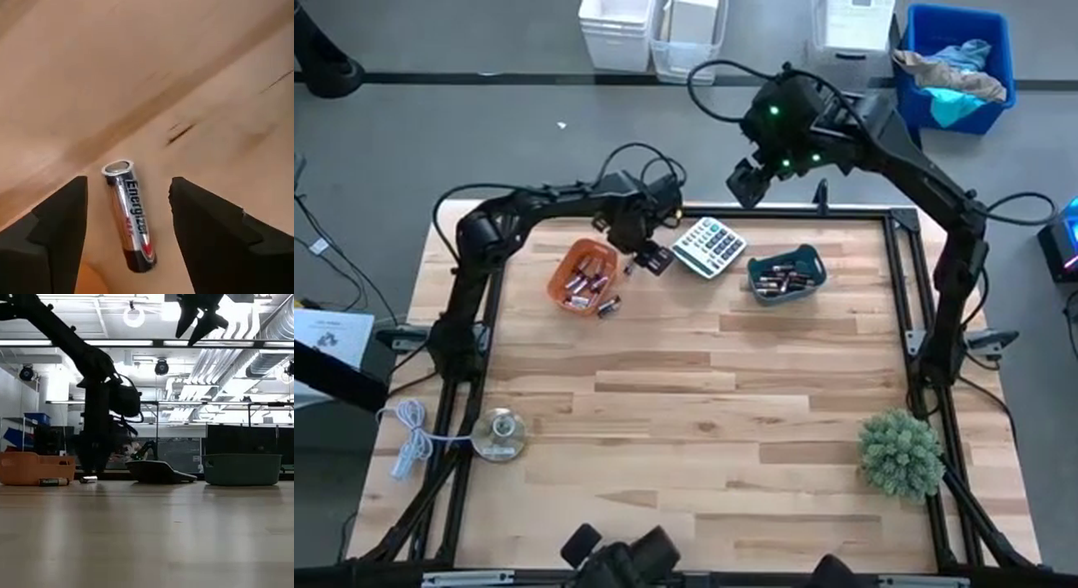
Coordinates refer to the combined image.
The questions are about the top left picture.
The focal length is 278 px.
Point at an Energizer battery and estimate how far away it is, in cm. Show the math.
Location: (128, 214)
Edges: (116, 162), (143, 272)
Apparent span = √((143 - 116)² + (272 - 162)²) = 113 px
Actual span ≈ 4.9 cm
Depth = focal length × actual span / apparent span = 278 × 4.9 / 113 = 12.1 cm
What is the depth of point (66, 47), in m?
0.108
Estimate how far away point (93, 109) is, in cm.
11.6
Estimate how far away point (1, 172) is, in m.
0.129
